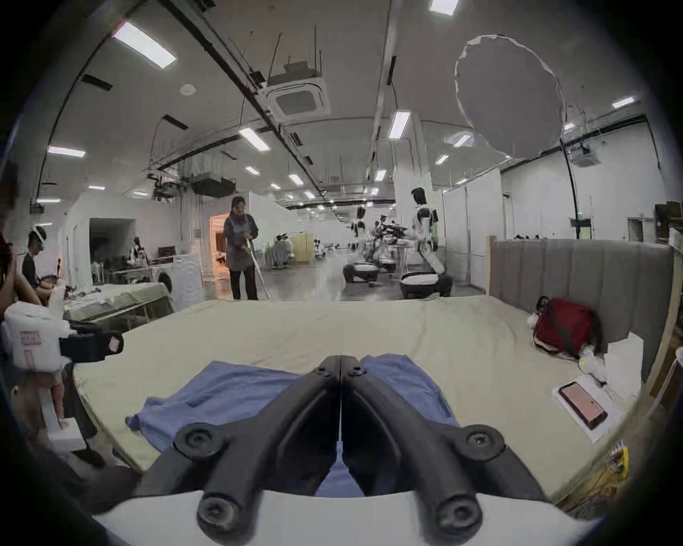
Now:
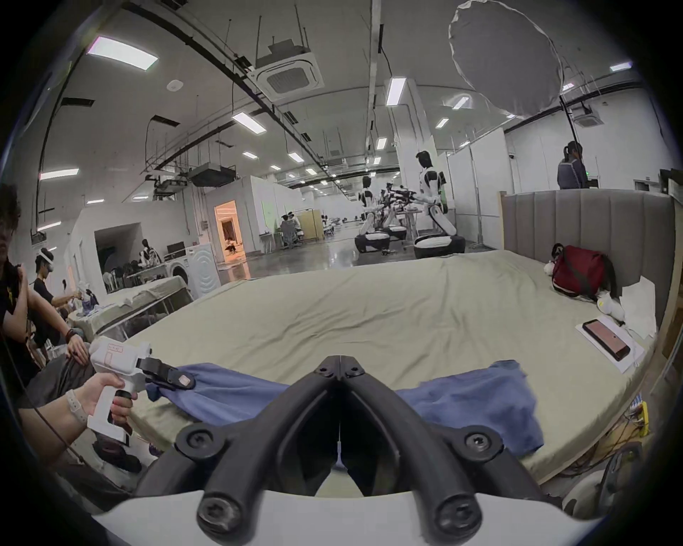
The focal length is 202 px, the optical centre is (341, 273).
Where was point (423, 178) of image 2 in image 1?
[416, 215]
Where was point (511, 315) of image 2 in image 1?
[483, 374]
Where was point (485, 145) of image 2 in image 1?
[480, 186]
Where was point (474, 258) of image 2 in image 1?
[455, 304]
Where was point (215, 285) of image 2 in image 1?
[198, 297]
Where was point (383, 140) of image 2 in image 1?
[382, 172]
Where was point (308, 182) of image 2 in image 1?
[305, 204]
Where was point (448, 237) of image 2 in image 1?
[436, 275]
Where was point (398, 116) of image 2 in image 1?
[400, 149]
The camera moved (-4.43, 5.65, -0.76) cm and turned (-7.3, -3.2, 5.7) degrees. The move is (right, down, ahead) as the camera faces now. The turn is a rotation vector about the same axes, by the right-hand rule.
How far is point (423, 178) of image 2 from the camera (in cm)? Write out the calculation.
Match in image 1: (416, 215)
Lens distortion: too large to triangulate
Depth ≈ 238.5 cm
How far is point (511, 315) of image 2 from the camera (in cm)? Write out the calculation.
Match in image 1: (483, 374)
Lens distortion: too large to triangulate
Depth ≈ 40.8 cm
